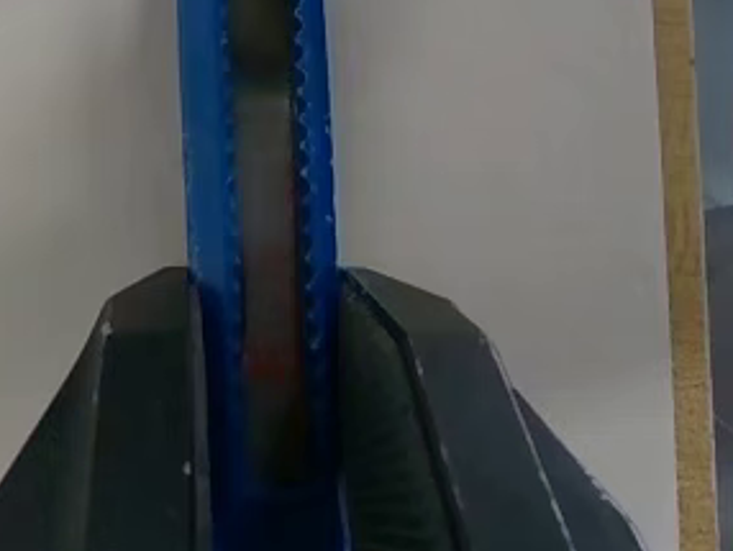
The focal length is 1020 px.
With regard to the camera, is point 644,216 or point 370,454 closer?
point 370,454

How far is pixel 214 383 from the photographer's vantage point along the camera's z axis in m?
0.089

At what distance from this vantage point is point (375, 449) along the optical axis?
7.9 cm

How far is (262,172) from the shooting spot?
93 millimetres

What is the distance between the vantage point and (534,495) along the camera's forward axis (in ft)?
0.224

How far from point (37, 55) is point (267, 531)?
5.5 cm

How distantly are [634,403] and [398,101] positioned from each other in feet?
0.140

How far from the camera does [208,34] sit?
0.094m

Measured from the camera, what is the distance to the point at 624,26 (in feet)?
0.395

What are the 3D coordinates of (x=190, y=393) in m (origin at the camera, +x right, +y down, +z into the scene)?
(-0.013, 0.009, 0.072)

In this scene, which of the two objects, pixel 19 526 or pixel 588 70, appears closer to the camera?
pixel 19 526

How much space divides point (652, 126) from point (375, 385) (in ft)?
0.189

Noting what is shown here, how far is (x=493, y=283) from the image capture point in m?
0.114

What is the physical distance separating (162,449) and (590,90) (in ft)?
0.237

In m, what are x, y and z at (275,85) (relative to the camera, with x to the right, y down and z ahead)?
(-0.009, -0.018, 0.094)

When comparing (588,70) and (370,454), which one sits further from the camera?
(588,70)

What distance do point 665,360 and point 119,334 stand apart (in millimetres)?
68

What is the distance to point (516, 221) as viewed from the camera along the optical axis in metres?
0.115

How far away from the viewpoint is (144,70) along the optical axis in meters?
0.106

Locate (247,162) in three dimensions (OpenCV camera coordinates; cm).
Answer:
(-1.1, -1.0, 9.3)
